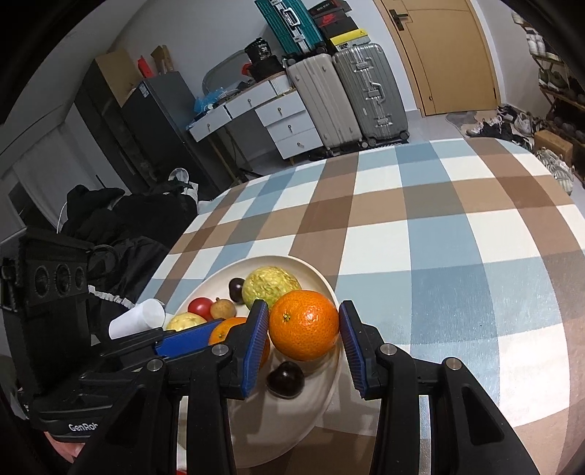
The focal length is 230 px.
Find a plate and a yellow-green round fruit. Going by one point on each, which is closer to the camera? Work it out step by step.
Plate: pixel (267, 426), depth ≈ 12.3 cm
Yellow-green round fruit: pixel (269, 282), depth ≈ 16.4 cm
Depths: 12.3 < 16.4
Closer: plate
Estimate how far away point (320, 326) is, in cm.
11.0
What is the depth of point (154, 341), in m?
0.13
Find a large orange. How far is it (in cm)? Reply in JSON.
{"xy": [303, 323], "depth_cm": 10.9}
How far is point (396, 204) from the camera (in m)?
0.23
